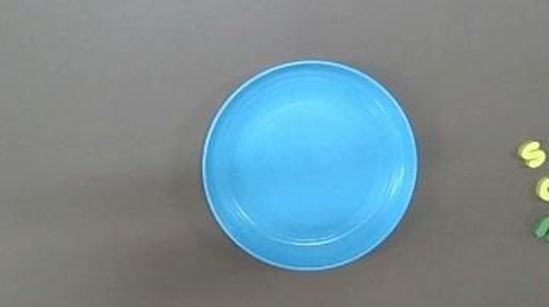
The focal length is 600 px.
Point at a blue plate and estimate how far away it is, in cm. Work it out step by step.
Location: (311, 145)
Edges: (203, 165), (416, 165)
Apparent span = 416 - 203 = 213 px
Physical span ≈ 19.6 cm
Distance from the camera = focal length × physical span / apparent span = 600 × 19.6 / 213 = 55.2 cm
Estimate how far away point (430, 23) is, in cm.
55.7
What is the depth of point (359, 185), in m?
0.57
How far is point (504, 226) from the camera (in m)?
0.59
